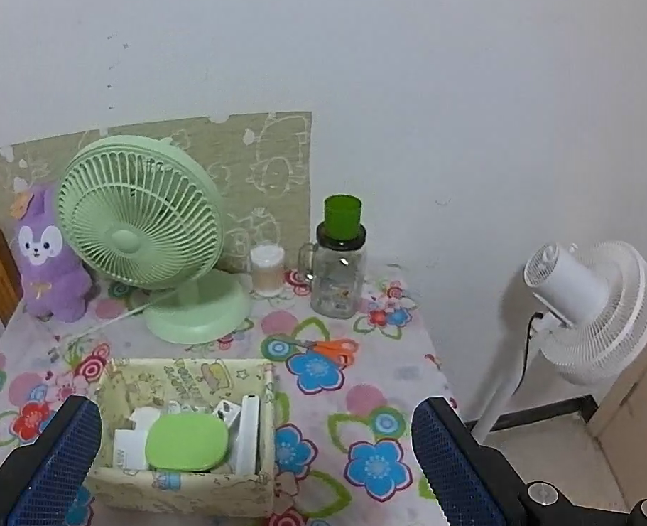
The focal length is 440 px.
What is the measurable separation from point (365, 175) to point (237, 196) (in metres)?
0.213

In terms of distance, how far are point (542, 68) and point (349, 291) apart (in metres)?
0.516

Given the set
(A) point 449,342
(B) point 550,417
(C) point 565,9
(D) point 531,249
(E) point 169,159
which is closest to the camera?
(E) point 169,159

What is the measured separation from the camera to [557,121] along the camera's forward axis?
27.65 inches

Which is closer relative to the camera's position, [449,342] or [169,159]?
[169,159]

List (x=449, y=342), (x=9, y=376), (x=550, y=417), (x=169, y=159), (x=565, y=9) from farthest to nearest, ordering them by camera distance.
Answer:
(x=550, y=417) > (x=449, y=342) > (x=565, y=9) > (x=9, y=376) > (x=169, y=159)

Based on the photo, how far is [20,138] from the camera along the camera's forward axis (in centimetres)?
56.0

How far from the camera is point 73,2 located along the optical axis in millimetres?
466

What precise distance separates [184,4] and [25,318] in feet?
1.925

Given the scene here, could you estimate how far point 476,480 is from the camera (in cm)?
8.1

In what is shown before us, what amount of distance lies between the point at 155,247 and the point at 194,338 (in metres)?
0.202

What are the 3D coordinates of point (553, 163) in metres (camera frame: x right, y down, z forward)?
(0.453, -0.193, 0.753)

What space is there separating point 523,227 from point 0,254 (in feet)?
3.297

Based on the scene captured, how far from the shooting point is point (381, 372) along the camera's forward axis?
23.43 inches

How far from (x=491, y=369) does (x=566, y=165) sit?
56.8cm

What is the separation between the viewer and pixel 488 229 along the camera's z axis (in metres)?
0.816

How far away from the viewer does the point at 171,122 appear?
0.608 m

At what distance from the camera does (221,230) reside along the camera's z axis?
1.619ft

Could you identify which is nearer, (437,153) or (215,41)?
(215,41)

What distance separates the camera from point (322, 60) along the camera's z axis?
23.41 inches

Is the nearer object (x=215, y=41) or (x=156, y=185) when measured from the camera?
(x=156, y=185)

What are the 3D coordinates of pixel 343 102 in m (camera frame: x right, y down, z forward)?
(0.036, -0.244, 0.638)

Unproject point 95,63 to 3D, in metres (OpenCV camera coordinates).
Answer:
(-0.320, -0.299, 0.528)
